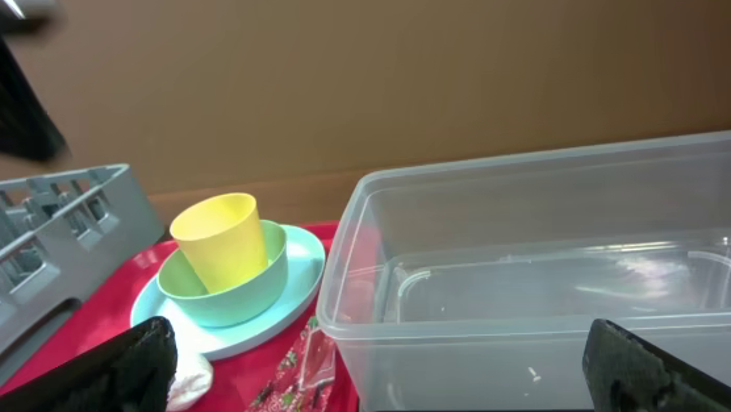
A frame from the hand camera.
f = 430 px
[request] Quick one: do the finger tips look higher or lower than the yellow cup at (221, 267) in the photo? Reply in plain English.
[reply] The finger tips are lower in the photo.
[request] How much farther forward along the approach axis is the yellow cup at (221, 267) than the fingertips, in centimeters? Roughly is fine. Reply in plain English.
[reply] The axial distance from the jaws to the yellow cup at (221, 267) is 22 cm.
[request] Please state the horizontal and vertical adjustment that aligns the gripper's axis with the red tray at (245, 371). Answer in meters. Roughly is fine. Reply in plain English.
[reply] The in-plane displacement from the gripper axis to the red tray at (245, 371) amounts to 0.10 m left and 0.19 m down.
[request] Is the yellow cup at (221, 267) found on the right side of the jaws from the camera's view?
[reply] Nope
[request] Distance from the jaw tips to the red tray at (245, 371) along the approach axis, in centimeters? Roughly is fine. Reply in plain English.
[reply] The approach depth from the fingertips to the red tray at (245, 371) is about 15 cm.
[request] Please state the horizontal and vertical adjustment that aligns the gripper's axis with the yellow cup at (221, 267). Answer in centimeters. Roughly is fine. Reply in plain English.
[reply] To center the yellow cup at (221, 267) on the tool axis, the gripper moves 13 cm left and 14 cm down.
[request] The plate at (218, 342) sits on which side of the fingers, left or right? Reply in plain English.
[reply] Relative to my fingers, the plate at (218, 342) is on my left.
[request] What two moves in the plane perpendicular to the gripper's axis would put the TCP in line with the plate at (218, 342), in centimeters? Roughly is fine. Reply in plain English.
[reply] Aligning the claw with the plate at (218, 342) in the gripper's frame takes 13 cm left and 19 cm down.
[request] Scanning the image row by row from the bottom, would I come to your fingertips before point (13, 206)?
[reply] Yep.
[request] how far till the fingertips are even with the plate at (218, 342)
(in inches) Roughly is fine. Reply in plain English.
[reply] The forward distance from the fingertips along the tool axis to the plate at (218, 342) is 7 in.
